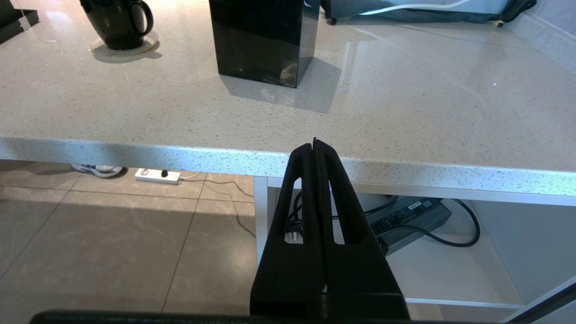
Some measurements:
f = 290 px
| estimated depth of the spot at (60, 281) | 952 mm |
| the spot at (407, 108) distance to camera | 395 mm |
| the spot at (327, 94) depth value | 411 mm |
| estimated 3D distance, the spot at (161, 112) to the spot at (33, 263) | 1040 mm |
| the spot at (29, 200) depth value | 1171 mm |
| point-to-point distance the spot at (407, 108)–the spot at (29, 200) | 1463 mm |
